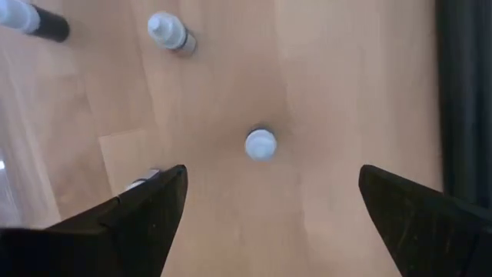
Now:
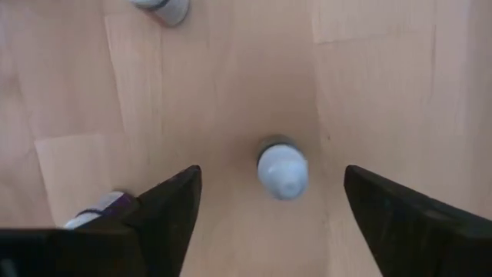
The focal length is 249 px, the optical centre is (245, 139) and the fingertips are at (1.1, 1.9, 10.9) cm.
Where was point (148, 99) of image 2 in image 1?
[172, 105]
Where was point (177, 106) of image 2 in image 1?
[191, 108]
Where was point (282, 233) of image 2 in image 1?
[266, 190]
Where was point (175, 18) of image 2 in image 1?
[188, 52]
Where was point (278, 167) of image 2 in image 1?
[255, 142]
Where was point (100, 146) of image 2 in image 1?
[143, 138]
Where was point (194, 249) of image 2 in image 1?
[203, 211]
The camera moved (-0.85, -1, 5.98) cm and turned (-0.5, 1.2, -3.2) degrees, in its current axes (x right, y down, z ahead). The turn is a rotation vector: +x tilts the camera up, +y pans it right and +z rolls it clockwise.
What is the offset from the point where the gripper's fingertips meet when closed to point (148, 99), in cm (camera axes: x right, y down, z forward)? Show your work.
In image 1: (172, 105)
Lens distortion: small
Without the rotation = (172, 105) rotated by (0.5, -1.2, 3.2) degrees = (168, 98)
Parallax in x = 168 - 148 = 20 px
Pixels from centre = 168 - 245 = -77 px
Depth = (focal length * move right - pixels from centre * move ahead) / parallax = (249 * (-0.85) - (-77) * 5.98) / 20 = (-211.65 - (-460.46)) / 20 = 248.81 / 20 = 12.4 cm
Right of the camera = (x - centre x) * depth / focal length = (148 - 245) * 12.4 / 249 = -4.8 cm
Down from the camera = (y - centre y) * depth / focal length = (99 - 139) * 12.4 / 249 = -2.0 cm
From the fingertips = (right, down, depth) - fingertips = (-4.8, -2.0, 12.4) - (1.1, 1.9, 10.9) = (-5.9, -3.9, 1.5) cm
If I closed now, would that point be between the fingertips? no
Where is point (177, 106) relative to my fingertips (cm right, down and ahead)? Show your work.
In image 1: (191, 108)
Lens distortion: small, but the point shifts too little to triangulate reliably
Depth ~ 11.8 cm
Right of the camera = (x - centre x) * depth / focal length = (177 - 245) * 11.8 / 249 = -3.2 cm
Down from the camera = (y - centre y) * depth / focal length = (106 - 139) * 11.8 / 249 = -1.6 cm
From the fingertips = (right, down, depth) - fingertips = (-3.2, -1.6, 11.8) - (1.1, 1.9, 10.9) = (-4.3, -3.5, 0.9) cm
If I closed now, would that point be between the fingertips? no
